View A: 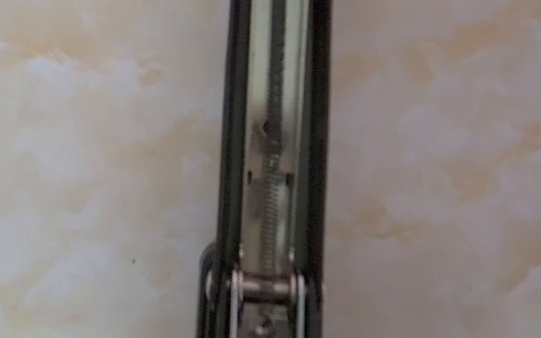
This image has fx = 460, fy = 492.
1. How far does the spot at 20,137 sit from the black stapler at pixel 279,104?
Straight line: 7.7 cm.
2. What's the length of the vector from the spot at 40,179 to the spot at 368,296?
Straight line: 9.6 cm.
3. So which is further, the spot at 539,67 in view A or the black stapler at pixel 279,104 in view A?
The spot at 539,67 in view A, I'd say.
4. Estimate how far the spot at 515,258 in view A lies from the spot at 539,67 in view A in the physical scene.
About 4.8 cm, straight-line.
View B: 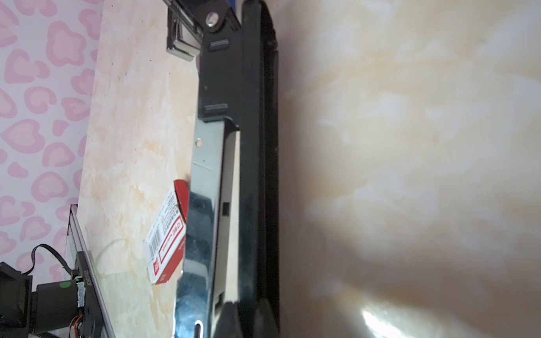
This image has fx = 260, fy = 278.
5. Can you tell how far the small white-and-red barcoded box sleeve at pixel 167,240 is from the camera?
Somewhere near 18.7 cm.
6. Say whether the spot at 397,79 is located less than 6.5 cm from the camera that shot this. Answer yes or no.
No.
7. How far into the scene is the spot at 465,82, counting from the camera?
About 8.0 cm.
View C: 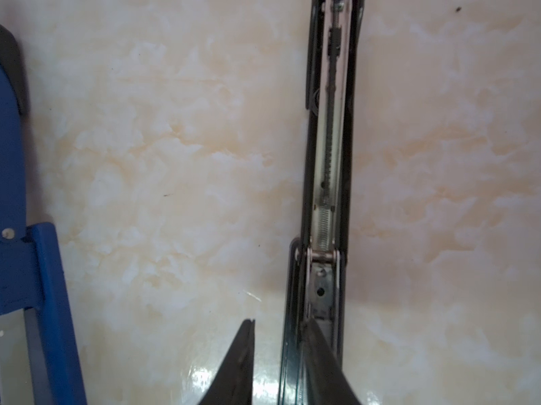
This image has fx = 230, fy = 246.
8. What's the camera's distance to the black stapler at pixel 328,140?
Close to 11.4 cm.
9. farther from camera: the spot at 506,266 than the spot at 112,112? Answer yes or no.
No.
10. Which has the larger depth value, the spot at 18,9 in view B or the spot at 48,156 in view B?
The spot at 48,156 in view B, by depth.
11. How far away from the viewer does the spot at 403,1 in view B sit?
Depth: 9.4 cm.
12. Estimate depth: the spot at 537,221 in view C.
12.2 cm or so.
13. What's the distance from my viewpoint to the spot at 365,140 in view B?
Roughly 10.0 cm from the viewpoint.
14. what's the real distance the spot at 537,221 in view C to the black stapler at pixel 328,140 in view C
About 12.7 cm.
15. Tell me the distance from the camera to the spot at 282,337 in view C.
13.6 cm from the camera.
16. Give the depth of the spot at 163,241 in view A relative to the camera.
12.5 cm, roughly.
